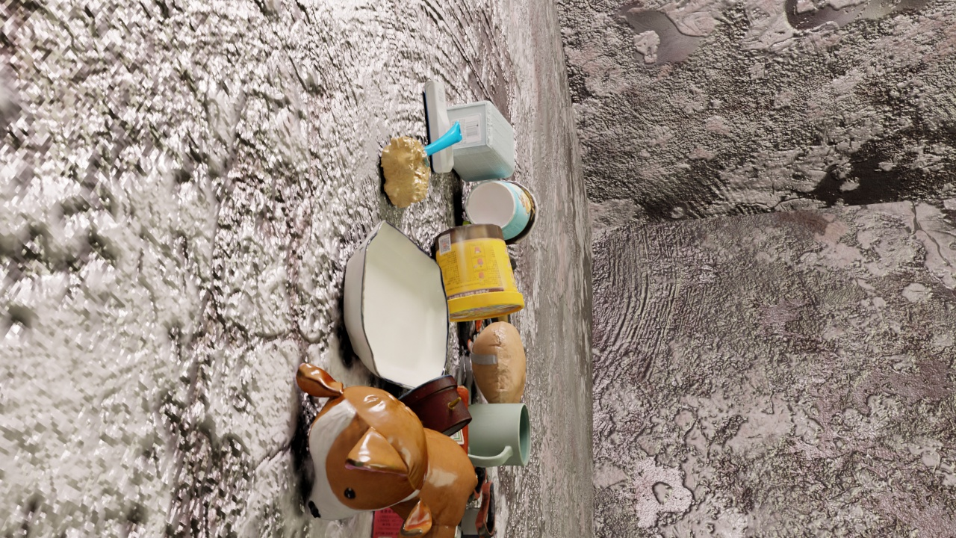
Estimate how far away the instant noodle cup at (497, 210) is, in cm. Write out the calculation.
Edges: (465, 209), (536, 209)
Real size across the line of sight ≈ 11.2 cm
Size in pixels = 536 - 465 = 71 px
Focal length ≈ 690 px
Distance from the camera = focal length × real size / size in pixels = 690 × 11.2 / 71 = 108.8 cm
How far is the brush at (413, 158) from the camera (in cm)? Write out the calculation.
Edges: (380, 160), (462, 139)
Real size across the line of sight ≈ 10.6 cm
Size in pixels = √((462 - 380)² + (160 - 139)²) = 85 px
Distance from the camera = focal length × real size / size in pixels = 690 × 10.6 / 85 = 86.0 cm
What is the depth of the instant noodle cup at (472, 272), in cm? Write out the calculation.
Edges: (463, 225), (489, 318)
Real size across the line of sight ≈ 13.0 cm
Size in pixels = √((489 - 463)² + (318 - 225)²) = 97 px
Distance from the camera = focal length × real size / size in pixels = 690 × 13.0 / 97 = 92.5 cm
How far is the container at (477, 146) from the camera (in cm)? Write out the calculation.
Edges: (481, 101), (481, 180)
Real size across the line of sight ≈ 12.1 cm
Size in pixels = 180 - 101 = 79 px
Distance from the camera = focal length × real size / size in pixels = 690 × 12.1 / 79 = 105.7 cm
